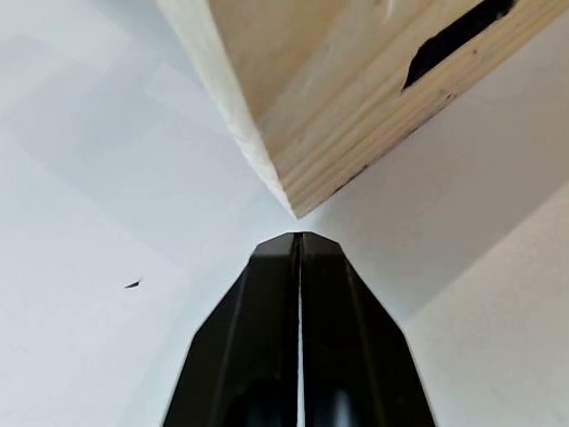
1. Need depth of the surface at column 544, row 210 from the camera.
10.0 cm
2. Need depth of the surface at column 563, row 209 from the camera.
9.9 cm
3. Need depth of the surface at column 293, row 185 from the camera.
9.6 cm
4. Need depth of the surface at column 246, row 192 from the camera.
11.9 cm
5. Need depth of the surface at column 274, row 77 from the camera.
6.2 cm
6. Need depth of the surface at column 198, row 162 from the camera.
13.0 cm
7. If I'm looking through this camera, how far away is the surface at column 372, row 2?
6.3 cm
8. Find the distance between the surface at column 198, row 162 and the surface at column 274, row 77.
7.5 cm
